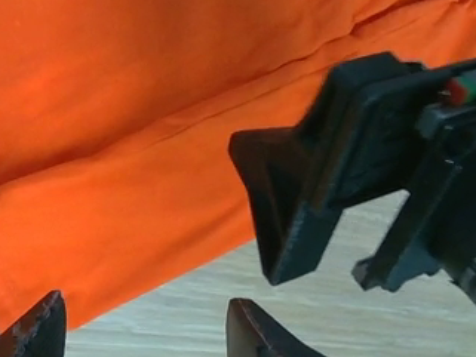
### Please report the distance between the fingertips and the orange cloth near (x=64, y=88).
It's 194 millimetres.

